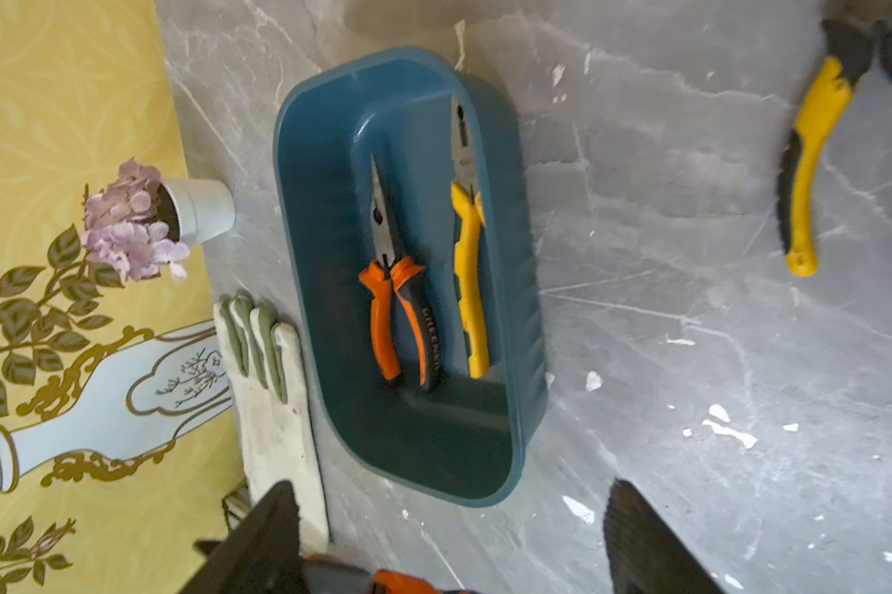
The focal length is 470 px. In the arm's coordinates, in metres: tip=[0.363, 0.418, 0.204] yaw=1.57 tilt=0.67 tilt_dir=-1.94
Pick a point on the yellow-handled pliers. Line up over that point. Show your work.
Yellow-handled pliers: pixel (886, 10)
Where the gripper would land: (663, 271)
Gap right in the picture ≈ 0.067 m
Gap up in the picture ≈ 0.110 m
Picture right, in the arm's axes = (cos(yaw), sin(yaw)) = (cos(1.57), sin(1.57)) = (0.001, 1.000)
Picture up, in the arm's axes = (-sin(yaw), cos(yaw)) = (-1.000, 0.001)
Move = gap right × picture right + gap up × picture up = 0.067 × (0.001, 1.000) + 0.110 × (-1.000, 0.001) = (-0.110, 0.067) m
Target = tip + move = (0.363, 0.418) + (-0.110, 0.067) = (0.253, 0.485) m
Distance to move = √((-0.110)² + 0.067²) = 0.129 m
Already lined up (within 0.02 m)? 0.129 ≥ 0.02, so no
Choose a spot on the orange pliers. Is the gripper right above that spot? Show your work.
Orange pliers: pixel (393, 272)
Where the gripper would land: (663, 271)
Gap right in the picture ≈ -0.169 m
Gap up in the picture ≈ -0.026 m
Picture right, in the arm's axes = (cos(yaw), sin(yaw)) = (cos(1.57), sin(1.57)) = (0.001, 1.000)
Picture up, in the arm's axes = (-sin(yaw), cos(yaw)) = (-1.000, 0.001)
Move = gap right × picture right + gap up × picture up = -0.169 × (0.001, 1.000) + (-0.026) × (-1.000, 0.001) = (0.026, -0.169) m
Target = tip + move = (0.363, 0.418) + (0.026, -0.169) = (0.389, 0.249) m
Distance to move = √(0.026² + (-0.169)²) = 0.171 m
Lined up (within 0.02 m)? 0.171 ≥ 0.02, so no
